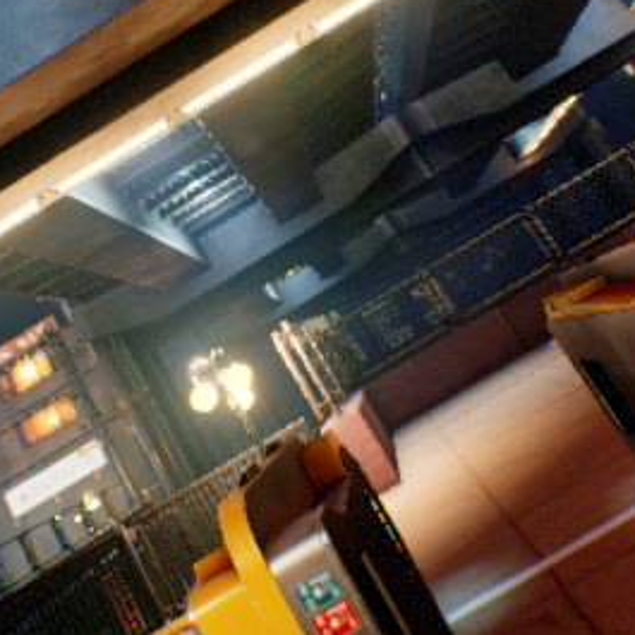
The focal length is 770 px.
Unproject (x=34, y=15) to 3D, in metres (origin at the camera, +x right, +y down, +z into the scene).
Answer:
(-3.86, -4.12, 9.62)

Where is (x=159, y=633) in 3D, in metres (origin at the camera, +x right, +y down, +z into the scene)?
(-1.75, 3.29, 8.71)

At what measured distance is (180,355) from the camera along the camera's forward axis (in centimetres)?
5791

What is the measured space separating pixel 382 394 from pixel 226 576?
479 inches

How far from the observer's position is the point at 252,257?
104 ft

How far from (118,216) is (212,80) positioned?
9.27 meters

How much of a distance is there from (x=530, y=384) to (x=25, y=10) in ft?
27.5

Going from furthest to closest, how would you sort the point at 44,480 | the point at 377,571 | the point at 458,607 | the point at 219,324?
the point at 219,324 > the point at 44,480 > the point at 458,607 > the point at 377,571

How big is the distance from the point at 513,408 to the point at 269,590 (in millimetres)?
7439

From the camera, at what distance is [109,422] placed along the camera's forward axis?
44.1 metres

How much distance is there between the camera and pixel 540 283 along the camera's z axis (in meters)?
14.4

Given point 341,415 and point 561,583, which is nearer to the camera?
point 561,583

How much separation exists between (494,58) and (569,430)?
89.9 ft

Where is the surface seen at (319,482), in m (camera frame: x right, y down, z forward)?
(-0.01, 0.77, 3.92)

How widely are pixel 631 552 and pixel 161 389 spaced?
99.5 feet

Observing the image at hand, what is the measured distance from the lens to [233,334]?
5787 centimetres

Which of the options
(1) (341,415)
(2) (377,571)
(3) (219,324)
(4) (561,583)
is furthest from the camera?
(3) (219,324)

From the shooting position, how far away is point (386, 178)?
32.7 m

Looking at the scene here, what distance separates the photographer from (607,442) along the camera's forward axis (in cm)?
595

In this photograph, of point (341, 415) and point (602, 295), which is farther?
point (341, 415)

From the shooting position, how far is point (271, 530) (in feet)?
8.87

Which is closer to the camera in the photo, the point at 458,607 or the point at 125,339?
the point at 458,607

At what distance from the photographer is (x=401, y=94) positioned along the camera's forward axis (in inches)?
1336
